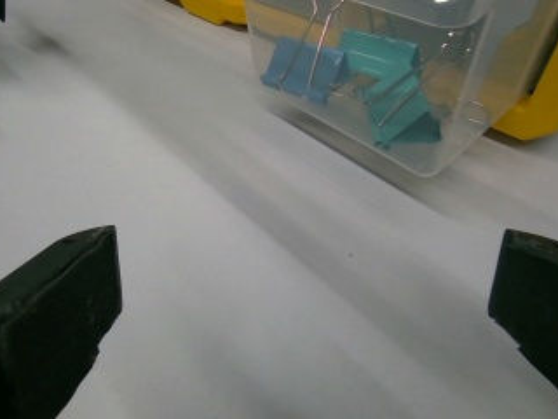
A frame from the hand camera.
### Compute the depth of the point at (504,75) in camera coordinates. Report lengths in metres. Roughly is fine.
0.16 metres.

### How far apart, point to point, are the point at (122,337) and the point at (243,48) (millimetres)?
241 millimetres.

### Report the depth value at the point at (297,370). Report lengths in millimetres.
135 millimetres.

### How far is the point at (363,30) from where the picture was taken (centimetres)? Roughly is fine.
15 centimetres.

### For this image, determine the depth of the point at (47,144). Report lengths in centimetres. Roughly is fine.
23 centimetres.

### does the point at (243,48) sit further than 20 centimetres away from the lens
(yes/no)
Yes.

